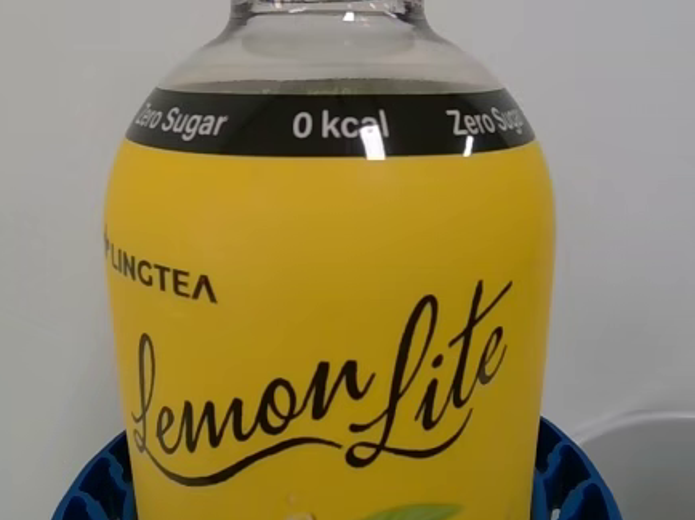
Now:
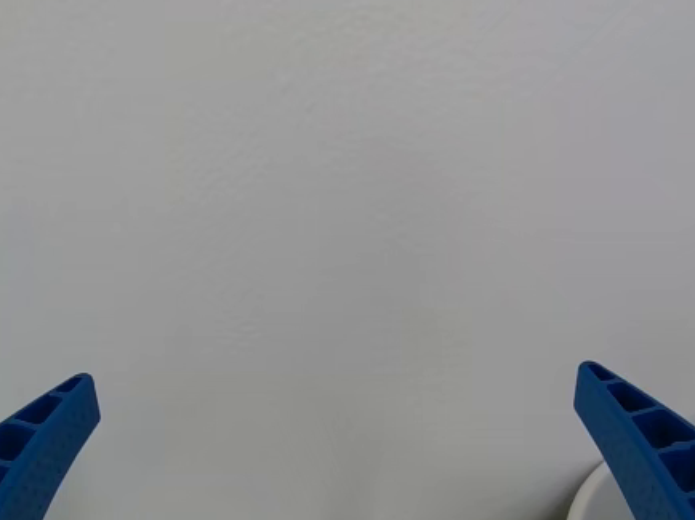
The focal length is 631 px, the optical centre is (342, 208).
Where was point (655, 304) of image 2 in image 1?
[606, 298]
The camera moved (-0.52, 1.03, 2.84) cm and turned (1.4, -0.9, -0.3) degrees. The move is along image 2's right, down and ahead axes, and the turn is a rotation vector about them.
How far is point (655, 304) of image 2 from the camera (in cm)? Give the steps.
Same point in image 1: (606, 298)
Lens distortion: small
Corrected for the turn = (606, 298) rotated by (-1.4, 0.9, 0.3) degrees = (618, 316)
Parallax in x = 618 - 655 = -37 px
Pixels from centre = 618 - 342 = 276 px
Depth = (focal length * move right - pixels from centre * move ahead) / parallax = (631 * (-0.52) - 276 * 2.84) / (-37) = (-328.12 - 783.84) / (-37) = -1111.96 / (-37) = 30.1 cm
